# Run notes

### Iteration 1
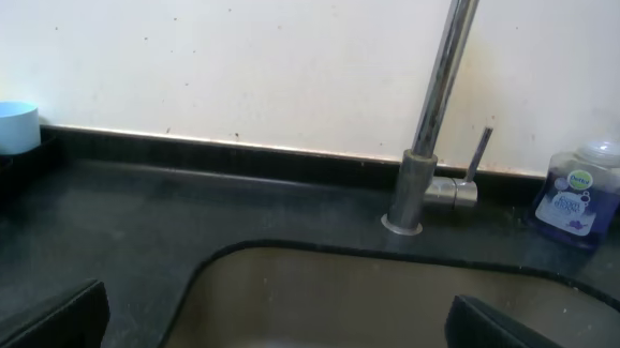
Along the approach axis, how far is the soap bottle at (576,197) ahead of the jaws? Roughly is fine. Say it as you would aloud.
twenty-six centimetres

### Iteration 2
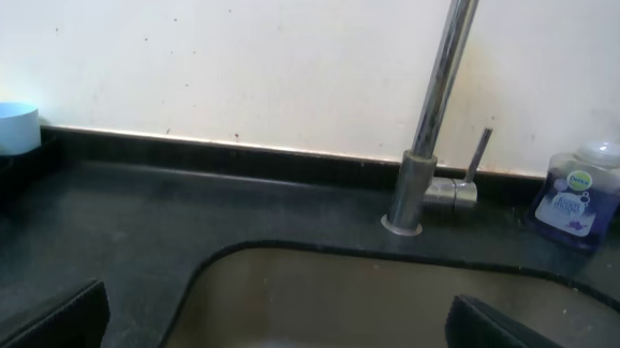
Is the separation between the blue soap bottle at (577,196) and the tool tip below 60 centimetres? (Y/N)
Y
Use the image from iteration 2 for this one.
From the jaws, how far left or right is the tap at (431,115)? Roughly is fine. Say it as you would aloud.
right: fifteen centimetres
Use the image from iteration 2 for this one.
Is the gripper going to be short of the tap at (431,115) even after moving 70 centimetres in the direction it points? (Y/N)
N
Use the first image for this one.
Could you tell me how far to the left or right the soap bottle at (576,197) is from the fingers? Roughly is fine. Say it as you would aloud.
right: thirty-two centimetres
